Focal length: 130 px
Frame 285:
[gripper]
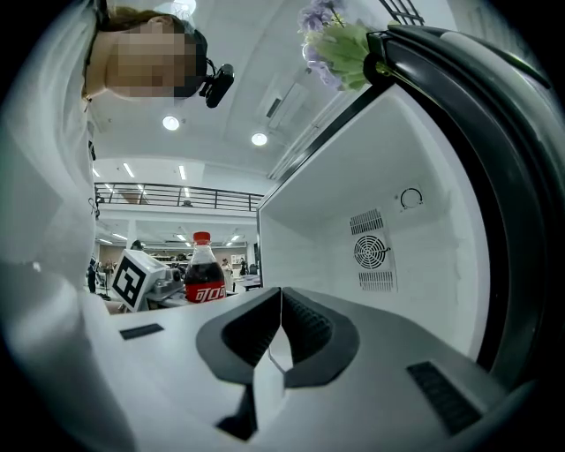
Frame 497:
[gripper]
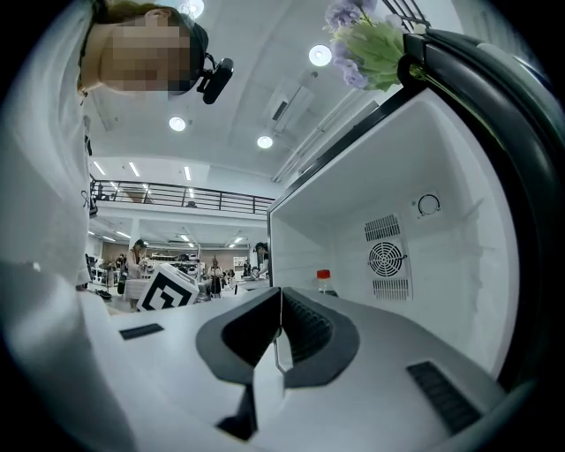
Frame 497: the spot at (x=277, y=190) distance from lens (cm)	539
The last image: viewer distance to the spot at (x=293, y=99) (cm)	256
